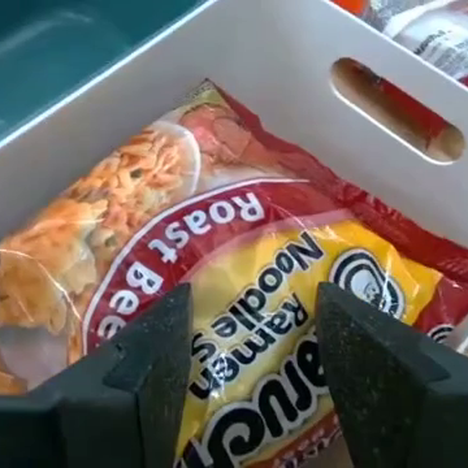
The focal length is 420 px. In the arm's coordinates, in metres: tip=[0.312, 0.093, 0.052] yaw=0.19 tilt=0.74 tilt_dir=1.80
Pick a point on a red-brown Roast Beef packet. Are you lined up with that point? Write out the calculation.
Red-brown Roast Beef packet: pixel (187, 260)
Going straight down, the gripper lands at: (254, 309)
Gap right in the image ≈ -0.018 m
Gap up in the image ≈ 0.014 m
Image right, in the arm's axes = (cos(yaw), sin(yaw)) = (cos(0.19), sin(0.19)) = (0.982, 0.189)
Image up, in the arm's axes = (-sin(yaw), cos(yaw)) = (-0.189, 0.982)
Move = gap right · image right + gap up · image up = -0.018 · (0.982, 0.189) + 0.014 · (-0.189, 0.982) = (-0.020, 0.010) m
Goal = tip + move = (0.312, 0.093) + (-0.020, 0.010) = (0.292, 0.103) m
Length of the move = √((-0.020)² + 0.010²) = 0.022 m
Lined up (within 0.02 m)? 0.022 ≥ 0.02, so no
